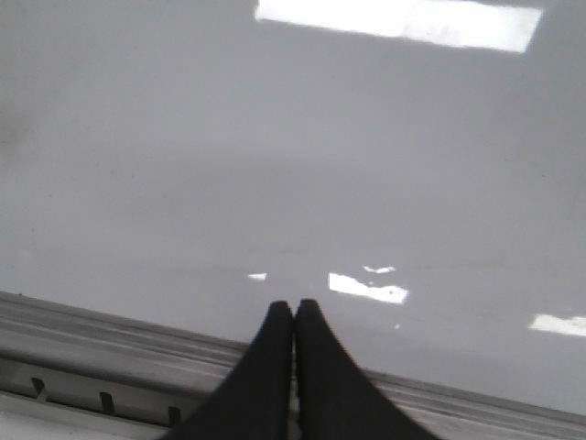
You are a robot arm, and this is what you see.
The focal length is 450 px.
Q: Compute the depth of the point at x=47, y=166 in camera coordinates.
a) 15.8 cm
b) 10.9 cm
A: a) 15.8 cm
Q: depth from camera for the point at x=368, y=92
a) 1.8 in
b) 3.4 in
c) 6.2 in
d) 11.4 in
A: c) 6.2 in
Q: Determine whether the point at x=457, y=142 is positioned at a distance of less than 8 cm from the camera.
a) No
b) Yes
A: a) No
